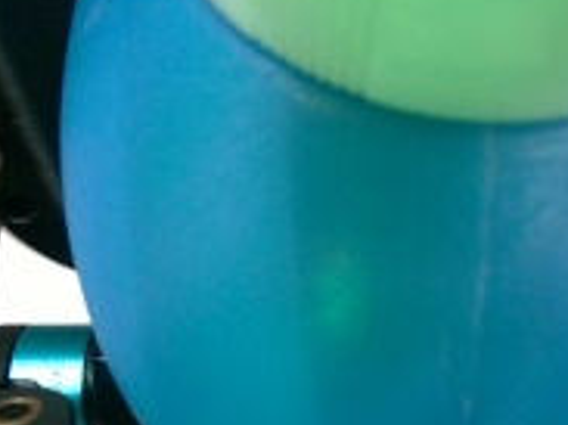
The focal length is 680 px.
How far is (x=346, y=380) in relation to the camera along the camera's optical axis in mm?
47

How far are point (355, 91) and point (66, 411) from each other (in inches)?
1.52

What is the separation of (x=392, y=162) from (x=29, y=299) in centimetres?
32.9

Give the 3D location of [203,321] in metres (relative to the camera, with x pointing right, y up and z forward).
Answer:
(-0.006, -0.008, 0.049)

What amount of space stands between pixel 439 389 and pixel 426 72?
22 mm

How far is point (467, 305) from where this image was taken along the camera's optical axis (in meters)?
0.045

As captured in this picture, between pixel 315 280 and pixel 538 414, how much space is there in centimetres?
1.9

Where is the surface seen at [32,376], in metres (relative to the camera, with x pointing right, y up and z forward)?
(-0.027, -0.018, 0.072)

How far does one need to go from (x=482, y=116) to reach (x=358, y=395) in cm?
2.1

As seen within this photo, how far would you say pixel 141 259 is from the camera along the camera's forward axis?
1.96 inches

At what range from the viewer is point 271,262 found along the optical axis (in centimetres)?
4.6

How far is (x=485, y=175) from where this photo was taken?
44mm

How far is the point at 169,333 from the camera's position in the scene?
0.164 ft

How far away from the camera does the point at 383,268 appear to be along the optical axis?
4.5 centimetres

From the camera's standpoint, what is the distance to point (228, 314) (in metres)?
0.048

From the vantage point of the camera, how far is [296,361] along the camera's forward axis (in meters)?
0.048

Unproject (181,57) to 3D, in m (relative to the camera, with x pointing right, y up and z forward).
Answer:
(-0.007, 0.010, 0.046)
